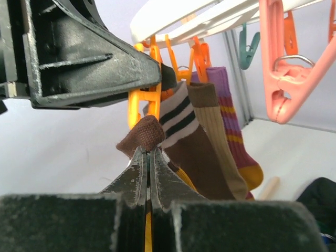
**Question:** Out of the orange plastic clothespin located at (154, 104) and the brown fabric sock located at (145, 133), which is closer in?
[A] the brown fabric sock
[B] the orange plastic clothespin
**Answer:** A

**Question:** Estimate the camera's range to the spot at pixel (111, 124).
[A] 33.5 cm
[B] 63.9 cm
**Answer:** B

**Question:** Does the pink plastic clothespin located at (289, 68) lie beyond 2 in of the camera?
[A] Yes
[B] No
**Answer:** A

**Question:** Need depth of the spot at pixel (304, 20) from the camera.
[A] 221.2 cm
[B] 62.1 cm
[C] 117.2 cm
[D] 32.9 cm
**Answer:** B

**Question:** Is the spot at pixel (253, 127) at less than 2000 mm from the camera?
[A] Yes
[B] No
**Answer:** A

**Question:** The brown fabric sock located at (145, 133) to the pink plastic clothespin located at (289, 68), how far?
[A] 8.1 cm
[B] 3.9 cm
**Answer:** A

